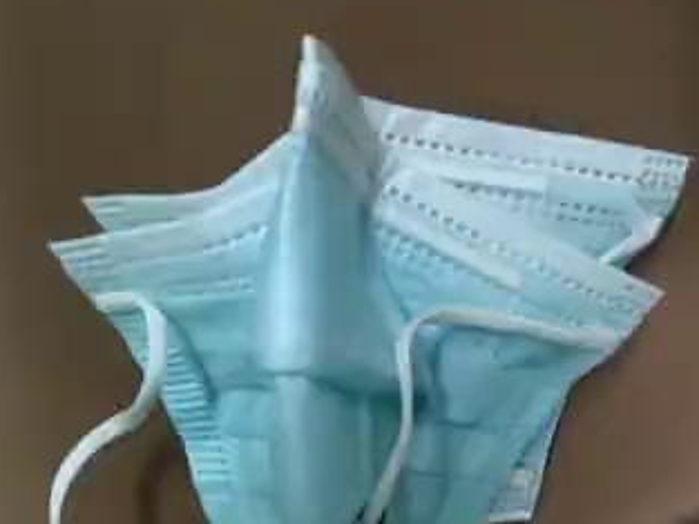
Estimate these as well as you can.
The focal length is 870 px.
Operator: Checking: how far is the used mask at (382, 315) from my camera right now? In meters, please. Reply in plain English.
Robot: It's roughly 0.149 meters from the lens.
Operator: Checking: how far is point (12, 502) from my camera right now? In meters, please. Reply in plain English.
Robot: It's roughly 0.210 meters from the lens.
Operator: Checking: how far is point (628, 505) from my camera right now? In meters, please. Reply in plain English.
Robot: It's roughly 0.209 meters from the lens.
Operator: Checking: how far is point (501, 511) from my camera right now? In meters, please. Reply in plain English.
Robot: It's roughly 0.195 meters from the lens.
Operator: Checking: how far is point (65, 134) from my camera right now? In meters, please. Reply in plain English.
Robot: It's roughly 0.166 meters from the lens.
Operator: Checking: how far is point (566, 224) from my camera right now? In meters, please. Reply in plain English.
Robot: It's roughly 0.162 meters from the lens.
Operator: How far from the camera would you say point (34, 39) is? In meters, please. Reply in plain English.
Robot: 0.157 meters or so.
